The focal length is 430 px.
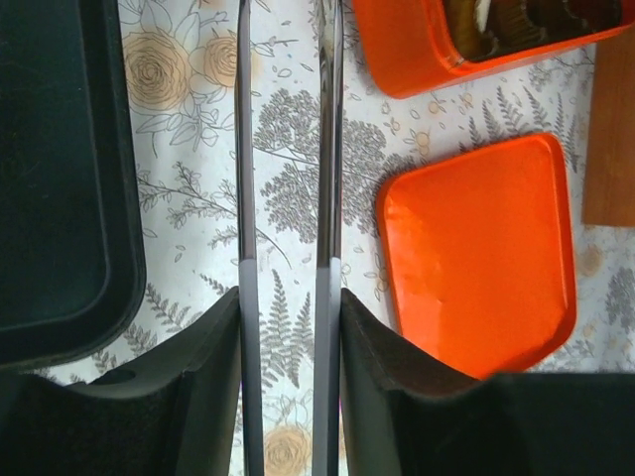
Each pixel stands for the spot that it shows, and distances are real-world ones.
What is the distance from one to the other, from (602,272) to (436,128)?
25.0cm

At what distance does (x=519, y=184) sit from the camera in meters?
0.345

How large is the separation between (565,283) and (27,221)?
40.7 centimetres

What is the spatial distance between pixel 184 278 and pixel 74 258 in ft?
0.179

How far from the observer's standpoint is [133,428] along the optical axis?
0.155 ft

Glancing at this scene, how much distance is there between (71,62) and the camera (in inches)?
7.63

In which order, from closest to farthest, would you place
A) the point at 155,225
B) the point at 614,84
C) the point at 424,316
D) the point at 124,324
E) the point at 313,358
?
1. the point at 124,324
2. the point at 155,225
3. the point at 313,358
4. the point at 424,316
5. the point at 614,84

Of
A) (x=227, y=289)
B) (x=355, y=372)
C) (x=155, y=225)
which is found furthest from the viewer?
(x=227, y=289)

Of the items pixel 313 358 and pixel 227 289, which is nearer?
pixel 227 289

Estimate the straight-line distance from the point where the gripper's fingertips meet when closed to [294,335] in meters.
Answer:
0.123

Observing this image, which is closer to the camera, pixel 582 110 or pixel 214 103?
pixel 214 103

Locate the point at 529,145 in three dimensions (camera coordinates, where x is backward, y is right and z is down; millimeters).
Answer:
(-346, 168, -74)

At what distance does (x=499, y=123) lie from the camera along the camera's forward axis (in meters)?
0.333

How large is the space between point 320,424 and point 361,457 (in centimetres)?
2.8

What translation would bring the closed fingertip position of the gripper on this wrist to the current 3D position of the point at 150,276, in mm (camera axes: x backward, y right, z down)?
(-71, -79, 0)

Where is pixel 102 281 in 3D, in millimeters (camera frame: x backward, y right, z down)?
(-209, -108, 22)

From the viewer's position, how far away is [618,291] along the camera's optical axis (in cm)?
43.5

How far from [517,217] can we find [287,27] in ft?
0.754

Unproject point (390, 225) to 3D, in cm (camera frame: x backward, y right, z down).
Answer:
(-28.6, 4.8, -0.8)

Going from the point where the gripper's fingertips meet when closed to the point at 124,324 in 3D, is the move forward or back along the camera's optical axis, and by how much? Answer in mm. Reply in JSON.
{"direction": "forward", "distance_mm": 45}

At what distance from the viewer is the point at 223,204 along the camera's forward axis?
0.773 feet

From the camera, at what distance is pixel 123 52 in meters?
0.185

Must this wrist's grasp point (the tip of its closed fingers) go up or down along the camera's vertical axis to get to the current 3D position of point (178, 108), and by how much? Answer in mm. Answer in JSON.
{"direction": "up", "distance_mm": 88}

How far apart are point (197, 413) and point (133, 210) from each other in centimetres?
13.9

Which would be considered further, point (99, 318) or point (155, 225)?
point (155, 225)

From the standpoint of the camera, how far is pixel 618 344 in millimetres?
445

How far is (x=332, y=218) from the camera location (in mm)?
127
